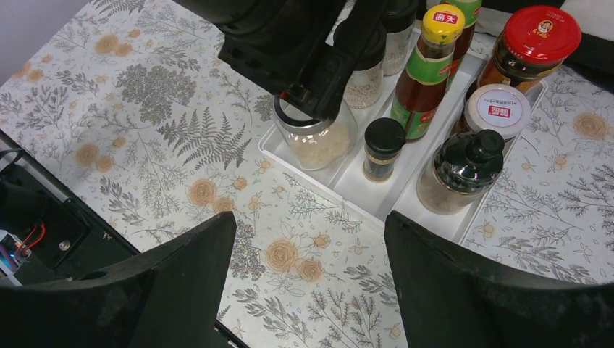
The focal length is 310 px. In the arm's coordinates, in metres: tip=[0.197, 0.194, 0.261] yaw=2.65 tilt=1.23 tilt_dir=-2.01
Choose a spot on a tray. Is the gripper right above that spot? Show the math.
Tray: pixel (376, 199)
Where the gripper would land: (339, 262)
Gap right in the image ≈ 0.049 m
Gap up in the image ≈ 0.080 m
Image right, in the arm's axes = (cos(yaw), sin(yaw)) = (cos(2.65), sin(2.65)) = (-0.882, 0.472)
Image up, in the arm's axes = (-sin(yaw), cos(yaw)) = (-0.472, -0.882)
Move = gap right · image right + gap up · image up = 0.049 · (-0.882, 0.472) + 0.080 · (-0.472, -0.882) = (-0.081, -0.047) m
Target = tip + move = (0.197, 0.194) + (-0.081, -0.047) = (0.116, 0.147) m
Length of the move = √((-0.081)² + (-0.047)²) = 0.094 m
Lined up (within 0.02 m)? 0.094 ≥ 0.02, so no
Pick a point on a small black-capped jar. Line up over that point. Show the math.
Small black-capped jar: pixel (384, 133)
Where the gripper would land: (339, 262)
Gap right in the image ≈ 0.055 m
Gap up in the image ≈ 0.117 m
Image right, in the arm's axes = (cos(yaw), sin(yaw)) = (cos(2.65), sin(2.65)) = (-0.882, 0.472)
Image up, in the arm's axes = (-sin(yaw), cos(yaw)) = (-0.472, -0.882)
Move = gap right · image right + gap up · image up = 0.055 · (-0.882, 0.472) + 0.117 · (-0.472, -0.882) = (-0.104, -0.077) m
Target = tip + move = (0.197, 0.194) + (-0.104, -0.077) = (0.093, 0.117) m
Length of the move = √((-0.104)² + (-0.077)²) = 0.129 m
Already lined up (within 0.02 m)? 0.129 ≥ 0.02, so no
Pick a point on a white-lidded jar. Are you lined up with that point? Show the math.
White-lidded jar: pixel (497, 106)
Where the gripper would land: (339, 262)
Gap right in the image ≈ 0.174 m
Gap up in the image ≈ 0.145 m
Image right, in the arm's axes = (cos(yaw), sin(yaw)) = (cos(2.65), sin(2.65)) = (-0.882, 0.472)
Image up, in the arm's axes = (-sin(yaw), cos(yaw)) = (-0.472, -0.882)
Move = gap right · image right + gap up · image up = 0.174 · (-0.882, 0.472) + 0.145 · (-0.472, -0.882) = (-0.222, -0.046) m
Target = tip + move = (0.197, 0.194) + (-0.222, -0.046) = (-0.025, 0.148) m
Length of the move = √((-0.222)² + (-0.046)²) = 0.227 m
Lined up (within 0.02 m)? 0.227 ≥ 0.02, so no
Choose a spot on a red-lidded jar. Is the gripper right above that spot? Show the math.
Red-lidded jar: pixel (540, 38)
Where the gripper would land: (339, 262)
Gap right in the image ≈ 0.206 m
Gap up in the image ≈ 0.194 m
Image right, in the arm's axes = (cos(yaw), sin(yaw)) = (cos(2.65), sin(2.65)) = (-0.882, 0.472)
Image up, in the arm's axes = (-sin(yaw), cos(yaw)) = (-0.472, -0.882)
Move = gap right · image right + gap up · image up = 0.206 · (-0.882, 0.472) + 0.194 · (-0.472, -0.882) = (-0.273, -0.074) m
Target = tip + move = (0.197, 0.194) + (-0.273, -0.074) = (-0.076, 0.120) m
Length of the move = √((-0.273)² + (-0.074)²) = 0.283 m
Lined up (within 0.02 m)? 0.283 ≥ 0.02, so no
